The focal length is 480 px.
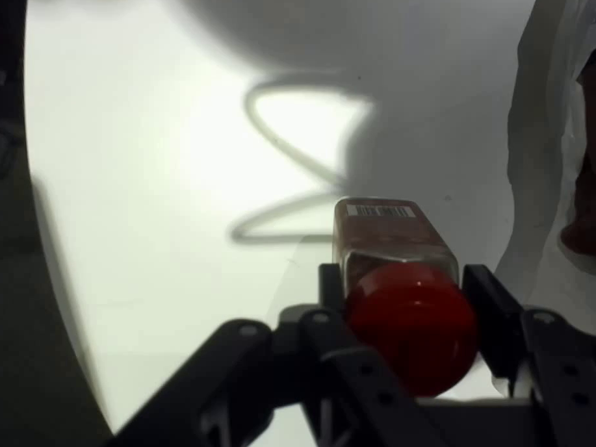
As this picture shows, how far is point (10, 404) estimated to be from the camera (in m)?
1.36

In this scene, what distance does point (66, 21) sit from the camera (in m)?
0.30

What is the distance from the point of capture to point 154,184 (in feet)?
1.07

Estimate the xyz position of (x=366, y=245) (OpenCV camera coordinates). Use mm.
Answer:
(25, 8, 175)

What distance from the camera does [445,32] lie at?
28.4 centimetres

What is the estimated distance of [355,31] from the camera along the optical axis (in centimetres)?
29.0

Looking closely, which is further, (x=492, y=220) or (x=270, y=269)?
(x=270, y=269)

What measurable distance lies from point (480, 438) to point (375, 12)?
262 millimetres

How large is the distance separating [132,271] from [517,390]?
0.932 feet

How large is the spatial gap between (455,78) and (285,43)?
107mm

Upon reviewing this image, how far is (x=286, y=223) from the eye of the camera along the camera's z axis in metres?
0.32

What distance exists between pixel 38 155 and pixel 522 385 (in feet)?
1.07

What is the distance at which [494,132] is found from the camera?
0.961 ft

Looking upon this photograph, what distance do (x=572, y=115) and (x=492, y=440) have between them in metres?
0.22

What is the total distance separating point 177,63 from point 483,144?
19.9cm

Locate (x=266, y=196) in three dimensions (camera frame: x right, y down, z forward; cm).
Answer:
(-2.1, -1.8, 32.0)

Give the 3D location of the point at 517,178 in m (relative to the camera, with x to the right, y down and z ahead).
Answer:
(0.140, -0.029, 0.298)

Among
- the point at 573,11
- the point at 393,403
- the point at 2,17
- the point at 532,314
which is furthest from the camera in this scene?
the point at 2,17

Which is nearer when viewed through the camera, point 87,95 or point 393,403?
point 393,403

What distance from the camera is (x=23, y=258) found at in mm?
1257

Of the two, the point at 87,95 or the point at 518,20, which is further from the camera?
the point at 87,95

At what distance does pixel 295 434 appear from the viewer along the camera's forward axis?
359 millimetres

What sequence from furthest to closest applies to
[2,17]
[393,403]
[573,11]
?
[2,17] → [573,11] → [393,403]
